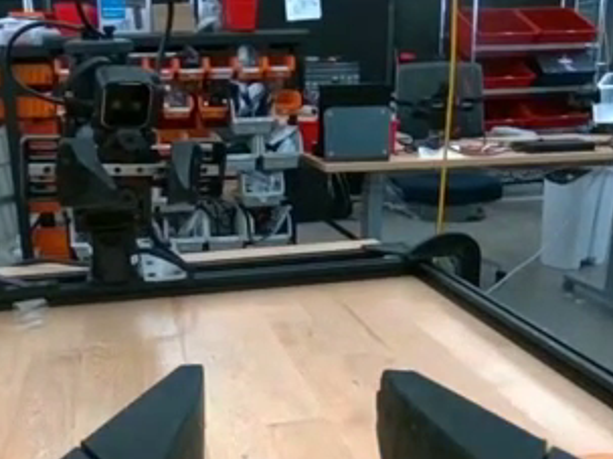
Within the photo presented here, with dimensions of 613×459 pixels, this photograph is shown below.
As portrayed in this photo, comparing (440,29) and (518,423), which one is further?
(440,29)

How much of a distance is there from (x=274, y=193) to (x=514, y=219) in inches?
98.63

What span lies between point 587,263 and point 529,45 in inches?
83.76

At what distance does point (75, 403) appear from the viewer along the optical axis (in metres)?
0.489

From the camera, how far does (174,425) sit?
0.078 metres

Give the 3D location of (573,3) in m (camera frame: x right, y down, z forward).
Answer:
(2.083, -1.779, 5.600)

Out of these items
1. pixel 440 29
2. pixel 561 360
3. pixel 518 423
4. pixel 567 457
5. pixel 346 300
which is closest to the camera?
pixel 567 457

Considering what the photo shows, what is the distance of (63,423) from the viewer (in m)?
0.461

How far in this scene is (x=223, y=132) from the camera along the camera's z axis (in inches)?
90.26

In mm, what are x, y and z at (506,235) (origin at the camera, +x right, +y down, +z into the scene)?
(1178, 45, 4087)

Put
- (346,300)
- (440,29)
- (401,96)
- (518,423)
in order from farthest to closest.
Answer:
1. (440,29)
2. (401,96)
3. (346,300)
4. (518,423)

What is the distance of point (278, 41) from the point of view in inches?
92.24

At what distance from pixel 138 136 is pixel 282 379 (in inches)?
9.89

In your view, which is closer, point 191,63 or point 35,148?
point 191,63

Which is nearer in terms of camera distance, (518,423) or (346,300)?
(518,423)

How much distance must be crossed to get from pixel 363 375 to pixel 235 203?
1.882 m

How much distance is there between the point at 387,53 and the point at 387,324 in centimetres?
483.6

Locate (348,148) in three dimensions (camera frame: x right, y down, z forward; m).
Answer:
(0.141, -0.281, 2.373)

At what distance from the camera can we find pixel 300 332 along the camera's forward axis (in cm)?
64.0

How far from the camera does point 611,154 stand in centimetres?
262.0

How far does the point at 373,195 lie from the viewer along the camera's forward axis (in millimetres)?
2717

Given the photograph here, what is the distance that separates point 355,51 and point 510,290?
8.400ft

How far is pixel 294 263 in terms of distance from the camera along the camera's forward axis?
81.4 centimetres
